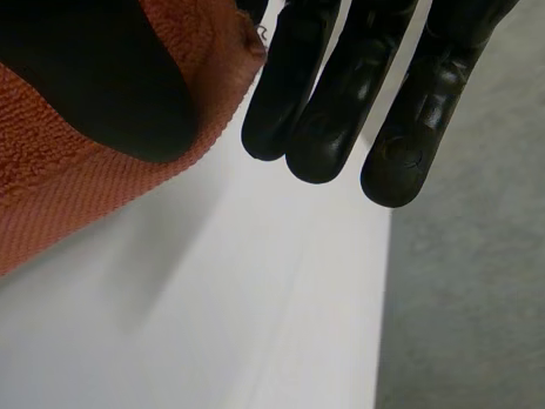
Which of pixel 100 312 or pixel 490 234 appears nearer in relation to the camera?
pixel 100 312

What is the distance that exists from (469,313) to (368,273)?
36.0 cm

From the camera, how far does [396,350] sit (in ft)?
2.612

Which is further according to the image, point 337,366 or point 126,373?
point 337,366

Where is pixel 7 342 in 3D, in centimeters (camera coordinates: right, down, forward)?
(-8.2, 4.3, 14.0)

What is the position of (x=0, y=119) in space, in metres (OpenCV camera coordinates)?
(-0.084, -0.026, 0.138)

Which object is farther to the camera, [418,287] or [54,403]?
[418,287]

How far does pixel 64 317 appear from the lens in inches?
6.24

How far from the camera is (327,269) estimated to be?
359 mm

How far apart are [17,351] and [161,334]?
0.206 ft

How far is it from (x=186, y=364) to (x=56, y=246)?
0.248 feet

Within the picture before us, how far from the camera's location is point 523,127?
0.561m

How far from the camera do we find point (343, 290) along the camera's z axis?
0.372 m

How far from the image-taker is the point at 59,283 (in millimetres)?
162

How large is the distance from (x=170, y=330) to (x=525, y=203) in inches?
21.76

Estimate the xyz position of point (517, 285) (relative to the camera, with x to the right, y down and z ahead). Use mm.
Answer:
(345, 113, 670)

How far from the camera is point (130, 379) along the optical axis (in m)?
0.174

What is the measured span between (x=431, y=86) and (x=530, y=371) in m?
0.773

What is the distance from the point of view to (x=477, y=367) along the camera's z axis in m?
0.762

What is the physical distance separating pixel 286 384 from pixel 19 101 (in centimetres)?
19.8

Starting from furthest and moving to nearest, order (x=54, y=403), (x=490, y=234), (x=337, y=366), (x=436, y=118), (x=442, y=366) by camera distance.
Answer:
(x=442, y=366) → (x=490, y=234) → (x=337, y=366) → (x=54, y=403) → (x=436, y=118)

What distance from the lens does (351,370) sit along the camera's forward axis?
0.338 m

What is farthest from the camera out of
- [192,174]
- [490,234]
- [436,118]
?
[490,234]
